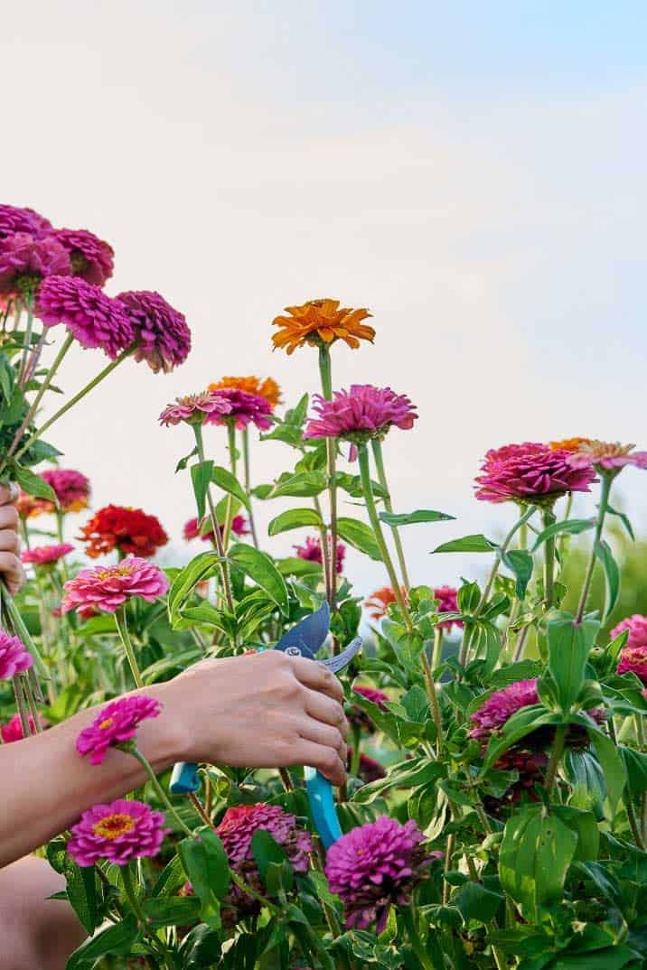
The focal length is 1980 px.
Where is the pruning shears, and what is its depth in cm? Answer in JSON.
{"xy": [315, 781], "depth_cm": 142.5}
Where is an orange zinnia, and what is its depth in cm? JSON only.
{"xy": [321, 325], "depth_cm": 157.0}
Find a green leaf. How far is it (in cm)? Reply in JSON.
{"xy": [414, 517], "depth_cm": 141.8}
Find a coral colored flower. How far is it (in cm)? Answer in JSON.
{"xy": [530, 474], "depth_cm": 141.6}
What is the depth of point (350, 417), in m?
1.393
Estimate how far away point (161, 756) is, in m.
1.326
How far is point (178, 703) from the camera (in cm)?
134.3
